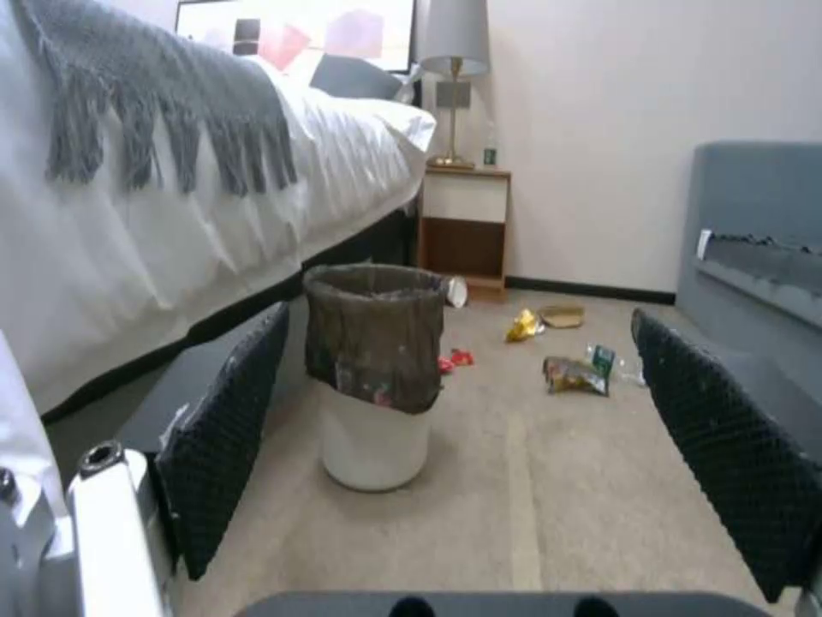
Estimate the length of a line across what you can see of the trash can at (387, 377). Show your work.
True span ~ 19.9 cm
Endpoints: (313, 377), (440, 377)
Span in pixels = 440 - 313 = 127 px
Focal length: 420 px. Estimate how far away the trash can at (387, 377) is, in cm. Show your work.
Distance from the camera = focal length * true span / span in pixels = 420 * 19.9 / 127 = 65.8 cm
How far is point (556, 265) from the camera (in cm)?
196.1
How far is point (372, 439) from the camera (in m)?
0.642
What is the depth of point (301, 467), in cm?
70.8
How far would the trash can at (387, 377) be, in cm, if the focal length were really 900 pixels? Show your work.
Distance from the camera = focal length * true span / span in pixels = 900 * 19.9 / 127 = 141.0 cm
